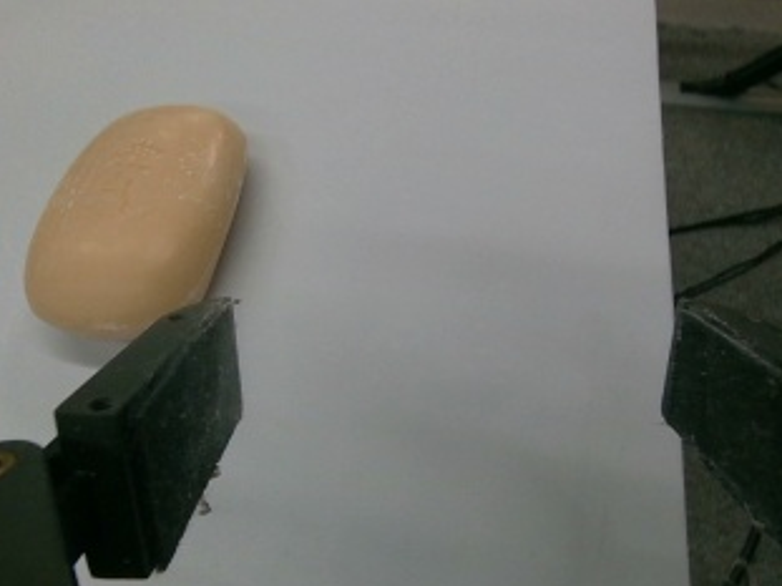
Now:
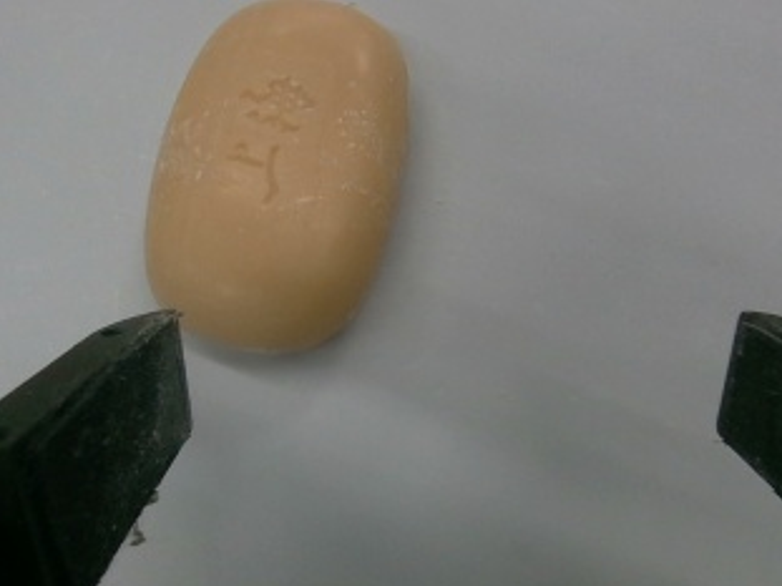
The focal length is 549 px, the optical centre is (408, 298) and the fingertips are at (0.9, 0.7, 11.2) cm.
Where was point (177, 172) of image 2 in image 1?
[56, 206]
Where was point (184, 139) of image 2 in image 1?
[65, 187]
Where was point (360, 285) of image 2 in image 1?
[198, 269]
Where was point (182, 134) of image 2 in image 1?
[64, 185]
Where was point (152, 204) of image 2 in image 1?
[34, 233]
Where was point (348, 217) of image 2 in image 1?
[184, 217]
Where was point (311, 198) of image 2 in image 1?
[154, 206]
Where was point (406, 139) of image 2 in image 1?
[243, 184]
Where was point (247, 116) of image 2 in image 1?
[112, 166]
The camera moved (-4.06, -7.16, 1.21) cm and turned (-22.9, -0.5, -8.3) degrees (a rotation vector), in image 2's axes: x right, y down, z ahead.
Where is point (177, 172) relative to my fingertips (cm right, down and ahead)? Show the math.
Match in image 1: (56, 206)
Lens distortion: small
With the camera's turn undone = (56, 206) rotated by (22.9, 0.5, 8.3) degrees = (34, -113)
Parallax in y = -113 - 172 = -285 px
Pixels from centre = -113 - 298 = -411 px
Depth = (focal length * move down - pixels from centre * move ahead) / parallax = (549 * (-7.16) - (-411) * 1.21) / (-285) = (-3930.84 - (-497.31)) / (-285) = -3433.53 / (-285) = 12.0 cm
Right of the camera = (x - centre x) * depth / focal length = (177 - 408) * 12.0 / 549 = -5.0 cm
Down from the camera = (y - centre y) * depth / focal length = (172 - 298) * 12.0 / 549 = -2.8 cm
Offset = (right, down, depth) - fingertips = (-5.0, -2.8, 12.0) - (0.9, 0.7, 11.2) = (-5.9, -3.5, 0.8) cm
Is that point where the fingertips would close? no
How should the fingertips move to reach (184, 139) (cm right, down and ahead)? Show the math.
Match in image 1: (65, 187)
Lens distortion: small
With the camera's turn undone = (65, 187) rotated by (22.9, 0.5, 8.3) degrees = (42, -139)
Parallax in y = -139 - 139 = -278 px
Pixels from centre = -139 - 298 = -437 px
Depth = (focal length * move down - pixels from centre * move ahead) / parallax = (549 * (-7.16) - (-437) * 1.21) / (-278) = (-3930.84 - (-528.77)) / (-278) = -3402.07 / (-278) = 12.2 cm
Right of the camera = (x - centre x) * depth / focal length = (184 - 408) * 12.2 / 549 = -5.0 cm
Down from the camera = (y - centre y) * depth / focal length = (139 - 298) * 12.2 / 549 = -3.5 cm
Offset = (right, down, depth) - fingertips = (-5.0, -3.5, 12.2) - (0.9, 0.7, 11.2) = (-5.9, -4.2, 1.0) cm
Is that point where the fingertips would close? no
